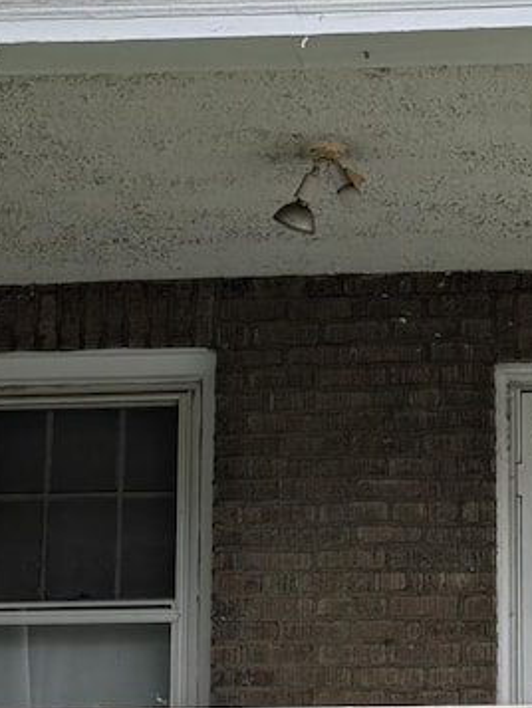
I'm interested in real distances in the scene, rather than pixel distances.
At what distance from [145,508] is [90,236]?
3.51 ft

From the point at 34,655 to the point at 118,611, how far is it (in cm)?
33

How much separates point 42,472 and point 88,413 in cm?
26

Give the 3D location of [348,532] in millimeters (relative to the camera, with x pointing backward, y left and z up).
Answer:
(-9529, -277, -600)

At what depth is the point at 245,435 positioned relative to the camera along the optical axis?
966 cm

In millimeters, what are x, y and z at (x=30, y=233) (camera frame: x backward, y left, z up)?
(-9353, 782, 402)

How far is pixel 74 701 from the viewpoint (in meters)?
9.80

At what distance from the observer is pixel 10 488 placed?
9.96 metres

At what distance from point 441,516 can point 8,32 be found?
9.41ft

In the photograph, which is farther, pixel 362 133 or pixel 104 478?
pixel 104 478

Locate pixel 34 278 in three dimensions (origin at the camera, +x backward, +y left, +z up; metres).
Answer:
(-9.85, 0.81, 0.26)

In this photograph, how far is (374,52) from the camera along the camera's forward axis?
729cm

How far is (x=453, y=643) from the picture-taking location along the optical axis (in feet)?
30.7

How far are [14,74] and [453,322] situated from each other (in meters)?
2.52

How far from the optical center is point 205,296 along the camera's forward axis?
982 centimetres

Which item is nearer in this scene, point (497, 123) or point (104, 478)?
point (497, 123)

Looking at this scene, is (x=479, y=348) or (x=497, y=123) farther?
(x=479, y=348)

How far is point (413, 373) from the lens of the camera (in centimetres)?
962

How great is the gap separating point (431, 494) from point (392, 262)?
80 cm

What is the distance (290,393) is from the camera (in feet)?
31.7

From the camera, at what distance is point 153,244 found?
9464 millimetres
